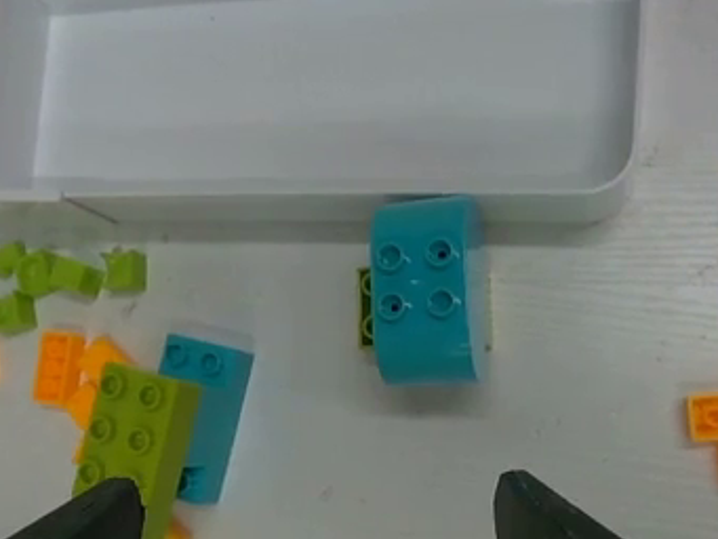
<question>After the lime brick at <140, 428> and the teal brick at <426, 289> trade places, the teal brick at <426, 289> ends up on which side of where it started in the image, left or right?
A. right
B. left</question>
<answer>B</answer>
<question>If y counts upward from the bottom of the image, does max(y of the teal brick at <426, 289>, y of the lime brick at <140, 428>) equal the y of the teal brick at <426, 289>?
A. yes
B. no</question>
<answer>A</answer>
<question>With x set to the teal brick at <426, 289>'s center column, would img[:, x:] contain the lime brick at <140, 428>'s center?
A. yes
B. no</question>
<answer>B</answer>
